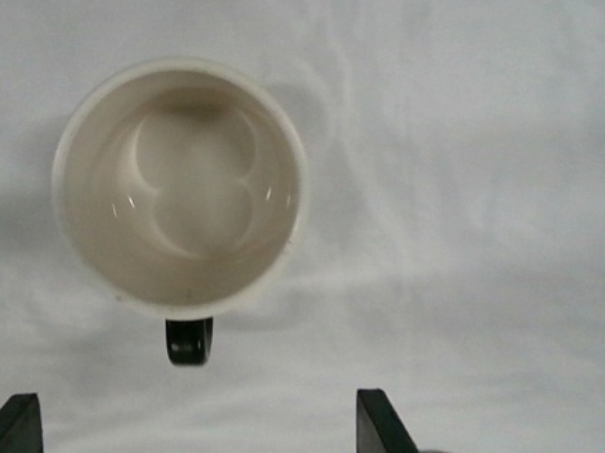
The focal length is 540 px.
> Relative to the gripper, how far over to the left or right is the cloth located at (x=460, y=35), in millimetres?
right: 124 millimetres
> The mug located at (x=178, y=176) sideways from the fingers: how far, in millimetres?
left: 18 millimetres
> Advance the TCP 97 millimetres along its approach direction: would it remain short of the mug located at (x=178, y=176)?
yep
> After going 200 millimetres forward, am I still short of the cloth located at (x=460, y=35)?
nope
